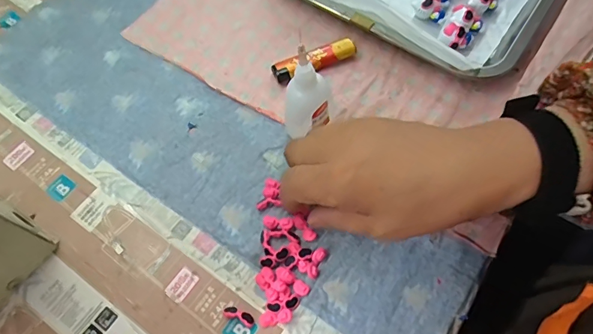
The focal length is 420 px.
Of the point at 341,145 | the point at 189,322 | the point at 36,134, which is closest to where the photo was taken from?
the point at 341,145

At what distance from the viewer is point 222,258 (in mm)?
324

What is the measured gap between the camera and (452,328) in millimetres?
300

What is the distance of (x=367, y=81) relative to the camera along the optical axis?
391mm

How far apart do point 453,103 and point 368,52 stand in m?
0.091

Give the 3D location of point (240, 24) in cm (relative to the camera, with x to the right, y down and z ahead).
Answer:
(-5.6, -14.4, 42.6)

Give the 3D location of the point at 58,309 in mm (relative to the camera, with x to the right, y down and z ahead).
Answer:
(-176, 105, 312)

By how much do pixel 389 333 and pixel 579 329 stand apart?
0.157 m

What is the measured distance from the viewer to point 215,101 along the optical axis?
38.8cm

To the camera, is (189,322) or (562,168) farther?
(189,322)

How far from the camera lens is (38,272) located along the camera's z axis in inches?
12.70

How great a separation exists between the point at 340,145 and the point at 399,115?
0.137m

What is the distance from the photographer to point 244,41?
0.418 m

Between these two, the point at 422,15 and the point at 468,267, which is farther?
the point at 422,15

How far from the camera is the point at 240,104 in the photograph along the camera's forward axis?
0.386 m

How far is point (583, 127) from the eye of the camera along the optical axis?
0.805ft

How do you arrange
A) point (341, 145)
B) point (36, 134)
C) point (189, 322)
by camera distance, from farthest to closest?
point (36, 134) > point (189, 322) > point (341, 145)

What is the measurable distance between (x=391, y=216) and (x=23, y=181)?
0.306 metres

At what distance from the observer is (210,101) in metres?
0.388

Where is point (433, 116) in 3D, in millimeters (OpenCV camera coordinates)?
(123, -46, 379)

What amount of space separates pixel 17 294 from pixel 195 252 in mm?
134

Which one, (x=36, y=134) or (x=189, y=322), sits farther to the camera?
(x=36, y=134)

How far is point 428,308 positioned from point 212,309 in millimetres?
157
